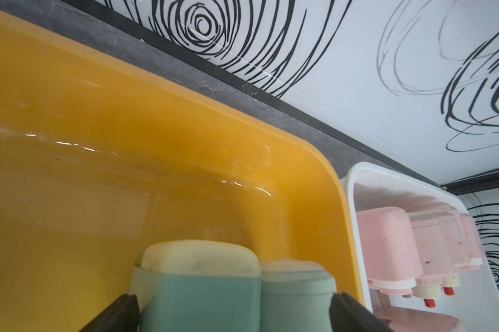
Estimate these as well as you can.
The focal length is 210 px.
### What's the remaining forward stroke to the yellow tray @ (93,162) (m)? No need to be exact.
approximately 0.08m

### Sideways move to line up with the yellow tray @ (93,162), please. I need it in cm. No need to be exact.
left 10cm

